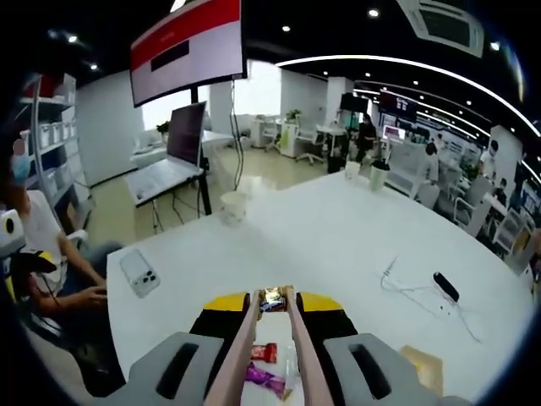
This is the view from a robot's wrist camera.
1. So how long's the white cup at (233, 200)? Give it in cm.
approx. 9.3 cm
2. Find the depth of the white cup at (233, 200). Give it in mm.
approx. 477 mm
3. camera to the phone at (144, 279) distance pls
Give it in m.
approx. 0.301 m
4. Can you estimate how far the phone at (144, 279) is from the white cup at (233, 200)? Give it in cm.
approx. 31.0 cm
